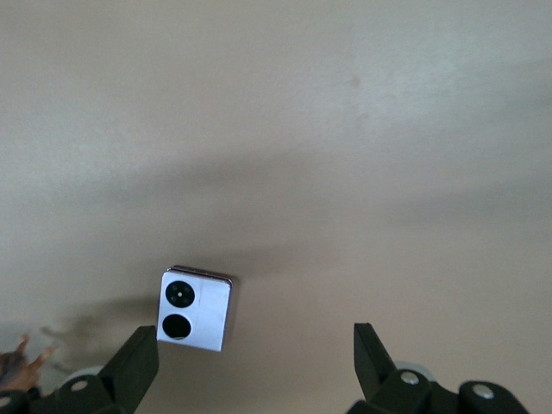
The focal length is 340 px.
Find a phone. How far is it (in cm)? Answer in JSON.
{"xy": [194, 297], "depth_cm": 35.4}
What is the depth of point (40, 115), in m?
0.341
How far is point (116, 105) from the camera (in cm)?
33.4
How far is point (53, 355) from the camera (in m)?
0.399
